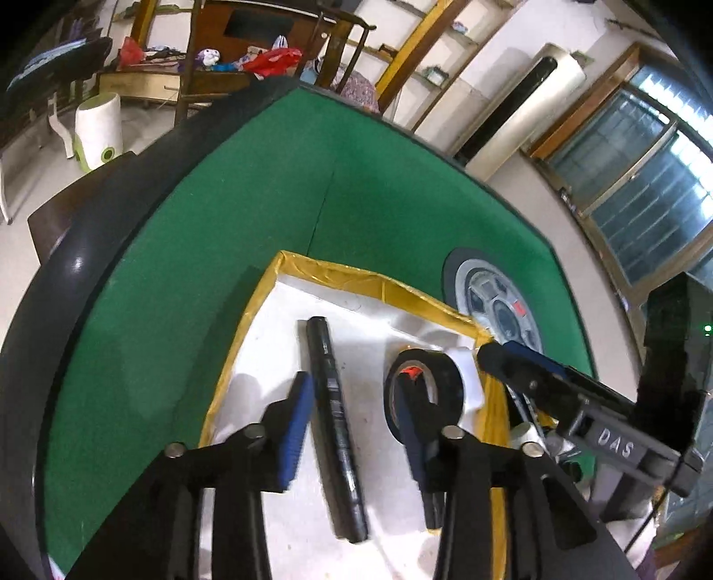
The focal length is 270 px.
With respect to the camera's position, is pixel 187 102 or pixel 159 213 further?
pixel 187 102

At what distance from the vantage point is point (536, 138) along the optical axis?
54.83 inches

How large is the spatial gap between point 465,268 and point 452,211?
0.415 ft

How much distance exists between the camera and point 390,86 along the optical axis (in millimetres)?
1471

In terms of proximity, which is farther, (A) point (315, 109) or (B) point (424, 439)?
(A) point (315, 109)

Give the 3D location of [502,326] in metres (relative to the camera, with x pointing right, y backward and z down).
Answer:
(0.184, -0.299, 0.023)

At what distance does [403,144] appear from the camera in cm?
45.5

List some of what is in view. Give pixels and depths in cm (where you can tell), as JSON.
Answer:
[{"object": "white plug adapter", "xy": [467, 370]}, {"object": "long black bar", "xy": [331, 402], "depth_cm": 14.7}, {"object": "black tape roll", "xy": [445, 379]}]

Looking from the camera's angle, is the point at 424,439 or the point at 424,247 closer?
the point at 424,439

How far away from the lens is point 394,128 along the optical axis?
0.48m

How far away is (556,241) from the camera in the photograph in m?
1.24

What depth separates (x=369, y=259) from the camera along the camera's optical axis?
0.24m

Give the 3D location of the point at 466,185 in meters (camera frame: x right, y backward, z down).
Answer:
(0.243, -0.504, -0.259)

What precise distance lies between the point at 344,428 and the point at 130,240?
0.19 meters

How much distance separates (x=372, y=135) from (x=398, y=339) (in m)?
0.38

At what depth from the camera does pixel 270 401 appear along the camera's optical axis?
140mm

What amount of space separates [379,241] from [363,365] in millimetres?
134

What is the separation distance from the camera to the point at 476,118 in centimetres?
155.2
